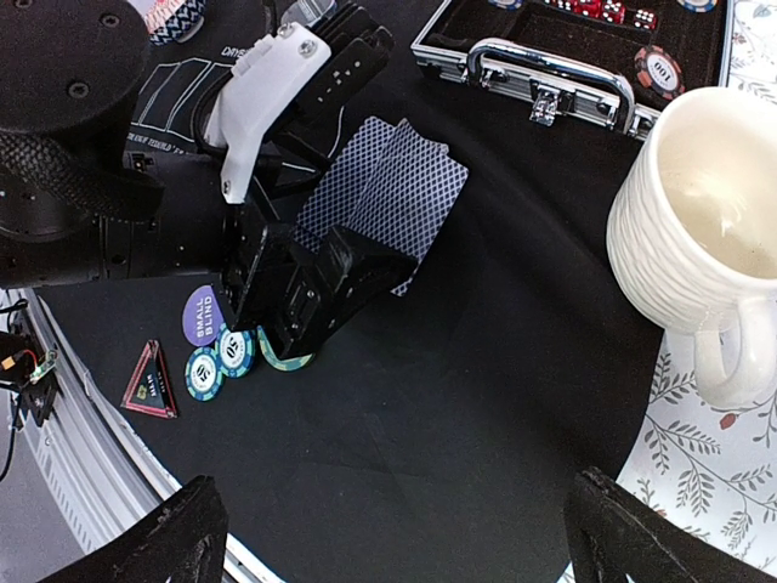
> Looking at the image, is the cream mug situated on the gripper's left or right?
right
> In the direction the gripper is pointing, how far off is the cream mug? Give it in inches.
4.5 in
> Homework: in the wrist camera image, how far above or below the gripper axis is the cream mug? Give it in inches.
up 2.4 in
